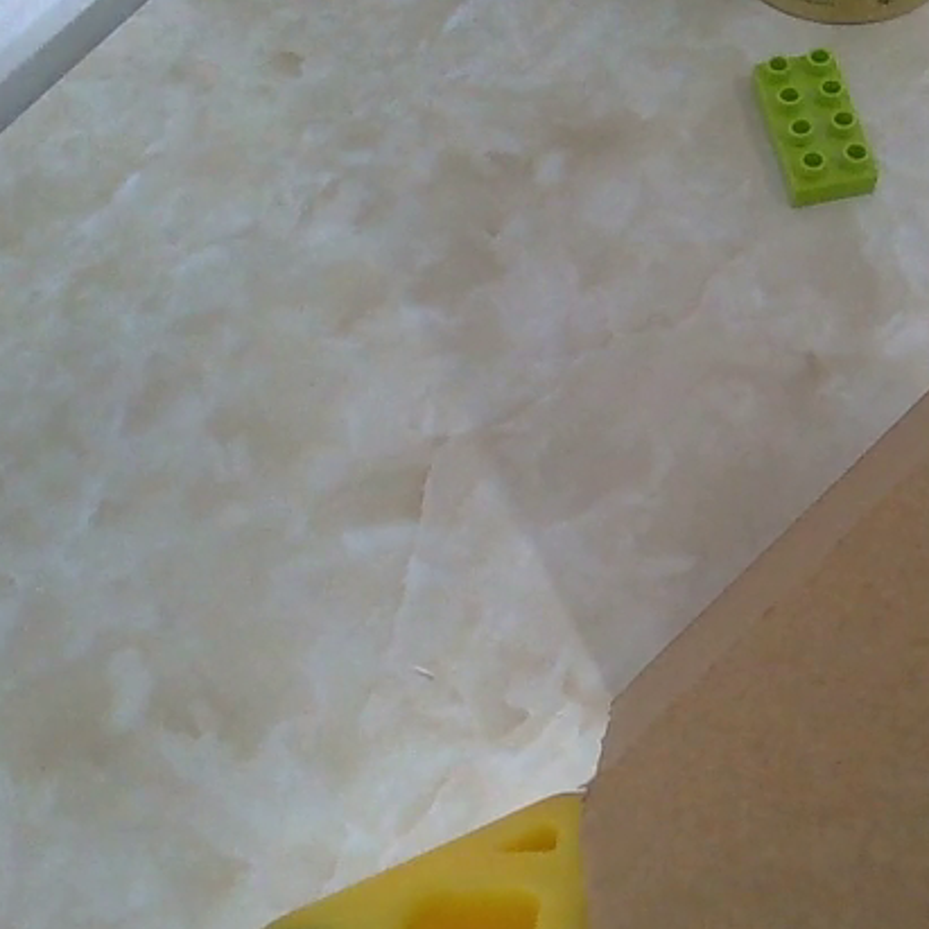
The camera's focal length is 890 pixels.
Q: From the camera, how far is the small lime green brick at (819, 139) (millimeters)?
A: 327 millimeters
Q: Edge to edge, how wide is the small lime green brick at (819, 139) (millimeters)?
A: 32 millimeters
